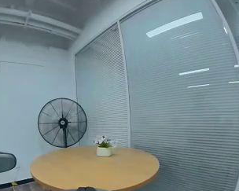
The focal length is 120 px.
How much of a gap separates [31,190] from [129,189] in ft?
5.797

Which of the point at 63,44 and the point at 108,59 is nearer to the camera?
the point at 108,59

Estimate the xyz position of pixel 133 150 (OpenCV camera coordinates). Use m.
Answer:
(0.154, 0.524, 1.095)

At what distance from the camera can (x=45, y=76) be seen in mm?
1918

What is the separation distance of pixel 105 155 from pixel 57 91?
1670mm

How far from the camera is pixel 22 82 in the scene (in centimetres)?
158.5

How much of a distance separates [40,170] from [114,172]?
18.22 inches

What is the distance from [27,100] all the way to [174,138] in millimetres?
2110

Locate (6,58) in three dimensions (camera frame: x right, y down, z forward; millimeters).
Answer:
(-1793, -768, 1445)

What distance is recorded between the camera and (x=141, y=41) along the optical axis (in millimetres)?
1404

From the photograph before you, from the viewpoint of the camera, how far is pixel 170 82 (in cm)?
116.3

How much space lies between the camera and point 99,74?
5.832ft

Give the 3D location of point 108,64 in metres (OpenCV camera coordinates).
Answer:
(-0.136, -0.424, 1.682)

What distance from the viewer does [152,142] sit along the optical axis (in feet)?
3.818

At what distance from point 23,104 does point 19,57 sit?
2.847 ft

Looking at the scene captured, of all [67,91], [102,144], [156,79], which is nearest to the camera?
[102,144]

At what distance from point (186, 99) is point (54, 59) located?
2.252 m

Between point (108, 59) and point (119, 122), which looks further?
point (108, 59)

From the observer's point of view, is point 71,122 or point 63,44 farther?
point 63,44

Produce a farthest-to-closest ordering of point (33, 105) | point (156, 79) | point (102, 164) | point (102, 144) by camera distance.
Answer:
point (33, 105), point (156, 79), point (102, 144), point (102, 164)

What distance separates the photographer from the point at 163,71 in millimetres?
1220

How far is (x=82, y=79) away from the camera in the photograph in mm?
2041

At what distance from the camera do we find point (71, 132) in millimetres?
1724
